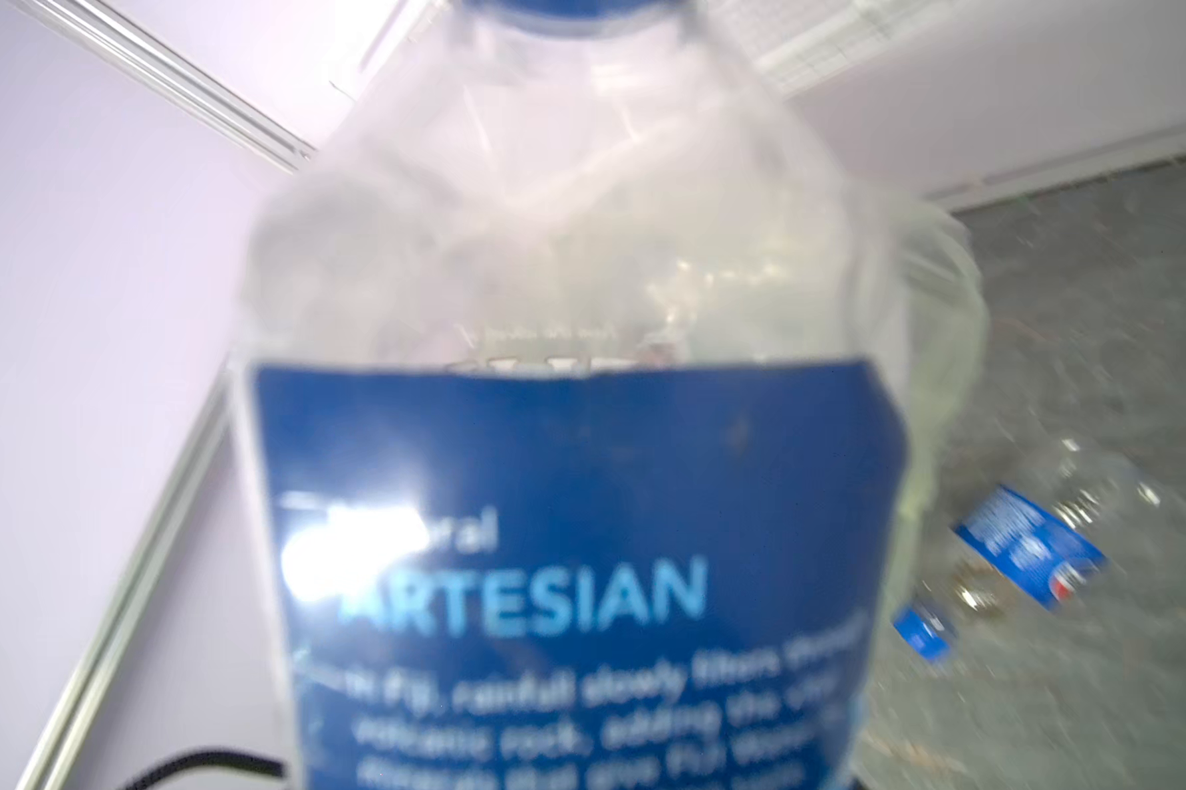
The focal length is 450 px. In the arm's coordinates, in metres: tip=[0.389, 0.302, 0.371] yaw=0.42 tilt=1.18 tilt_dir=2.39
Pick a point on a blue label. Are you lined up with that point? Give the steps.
Blue label: pixel (1015, 533)
Going straight down, the gripper lands at: (919, 663)
Gap right in the picture ≈ 0.081 m
Gap up in the picture ≈ 0.060 m
Picture right, in the arm's axes = (cos(yaw), sin(yaw)) = (cos(0.42), sin(0.42)) = (0.913, 0.408)
Picture up, in the arm's axes = (-sin(yaw), cos(yaw)) = (-0.408, 0.913)
Move = gap right × picture right + gap up × picture up = 0.081 × (0.913, 0.408) + 0.060 × (-0.408, 0.913) = (0.049, 0.088) m
Goal = tip + move = (0.389, 0.302) + (0.049, 0.088) = (0.438, 0.390) m
Distance to move = √(0.049² + 0.088²) = 0.101 m
Lined up (within 0.02 m)? 0.101 ≥ 0.02, so no
